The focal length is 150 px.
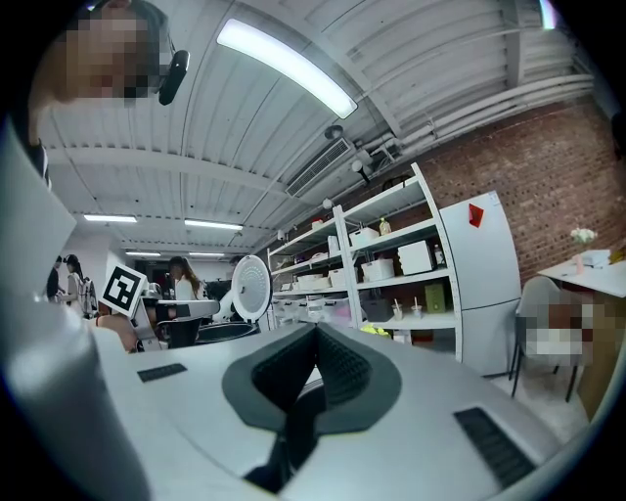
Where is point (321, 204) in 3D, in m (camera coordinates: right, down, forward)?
(0.076, -0.860, 2.667)

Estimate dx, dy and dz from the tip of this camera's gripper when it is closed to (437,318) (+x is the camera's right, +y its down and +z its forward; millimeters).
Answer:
(1036, 522, 884)

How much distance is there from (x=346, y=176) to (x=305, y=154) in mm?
671

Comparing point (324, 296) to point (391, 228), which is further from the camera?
point (324, 296)

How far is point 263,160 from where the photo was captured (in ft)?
6.013

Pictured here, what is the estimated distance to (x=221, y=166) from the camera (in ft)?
5.550

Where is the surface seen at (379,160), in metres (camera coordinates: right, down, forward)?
(0.885, -1.297, 1.836)

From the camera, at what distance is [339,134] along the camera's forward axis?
1.247 metres

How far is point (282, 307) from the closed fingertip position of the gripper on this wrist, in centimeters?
260.2

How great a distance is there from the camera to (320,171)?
1871mm

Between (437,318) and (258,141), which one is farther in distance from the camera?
(258,141)

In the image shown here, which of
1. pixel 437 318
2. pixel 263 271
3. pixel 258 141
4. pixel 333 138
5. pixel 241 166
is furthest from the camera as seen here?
pixel 241 166

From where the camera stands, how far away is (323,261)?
2.116 m

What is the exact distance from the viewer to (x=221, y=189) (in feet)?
7.122

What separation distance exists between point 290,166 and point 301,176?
0.276 metres

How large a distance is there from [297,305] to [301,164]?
212.5cm

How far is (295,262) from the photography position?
8.777 ft

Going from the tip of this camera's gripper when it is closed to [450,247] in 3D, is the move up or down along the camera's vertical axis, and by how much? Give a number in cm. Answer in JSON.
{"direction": "up", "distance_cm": 8.7}

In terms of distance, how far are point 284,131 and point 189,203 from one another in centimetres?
225.5

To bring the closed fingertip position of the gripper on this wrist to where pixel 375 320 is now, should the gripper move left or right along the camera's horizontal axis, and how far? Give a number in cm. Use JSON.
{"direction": "right", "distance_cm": 59.3}

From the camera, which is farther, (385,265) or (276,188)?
(276,188)

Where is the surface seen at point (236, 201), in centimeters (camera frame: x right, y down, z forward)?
(-157.8, -98.0, 258.7)

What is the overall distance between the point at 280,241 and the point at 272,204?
1.226 meters

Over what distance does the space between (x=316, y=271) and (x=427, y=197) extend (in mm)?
2193

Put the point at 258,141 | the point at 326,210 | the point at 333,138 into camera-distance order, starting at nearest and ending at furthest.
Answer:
the point at 333,138
the point at 258,141
the point at 326,210

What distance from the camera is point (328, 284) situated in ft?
6.294

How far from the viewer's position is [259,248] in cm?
483.2
